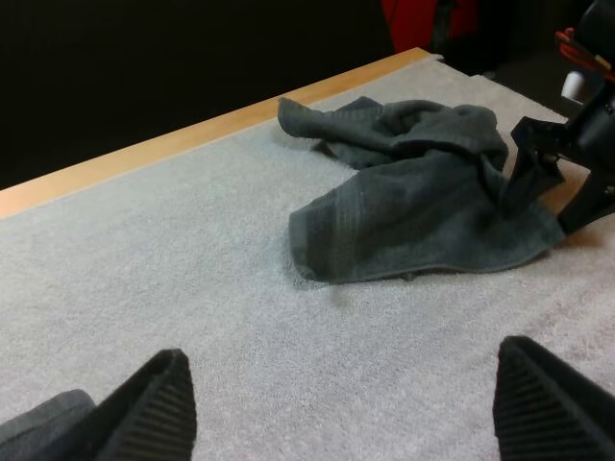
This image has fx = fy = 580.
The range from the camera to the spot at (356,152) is 68 cm.
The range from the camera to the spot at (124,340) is 52 cm.
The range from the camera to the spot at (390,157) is 67 cm.
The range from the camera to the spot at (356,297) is 55 cm.
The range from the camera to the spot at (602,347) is 50 cm.
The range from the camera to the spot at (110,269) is 59 cm.
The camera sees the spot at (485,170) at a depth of 61 cm.
